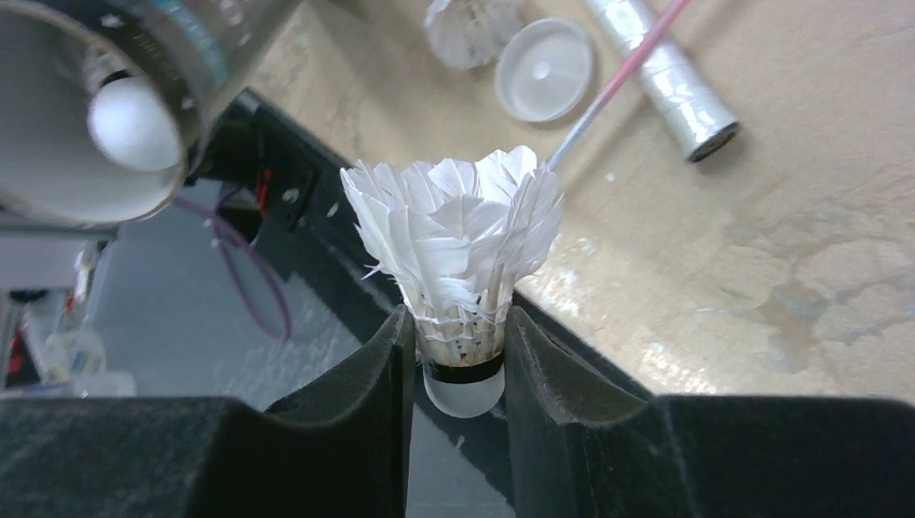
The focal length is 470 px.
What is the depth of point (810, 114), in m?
0.235
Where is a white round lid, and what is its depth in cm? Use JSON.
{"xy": [544, 69], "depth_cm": 30.8}
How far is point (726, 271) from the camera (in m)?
0.257
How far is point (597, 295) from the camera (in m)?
0.299
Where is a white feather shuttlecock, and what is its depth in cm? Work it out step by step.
Location: (472, 26)
Edge pixels: (427, 35), (514, 35)
Size in pixels = 514 - 427 = 87 px
True size: about 6.1 cm
Distance from the camera = focal length * true size / size in pixels = 470 * 6.1 / 87 = 33.0 cm
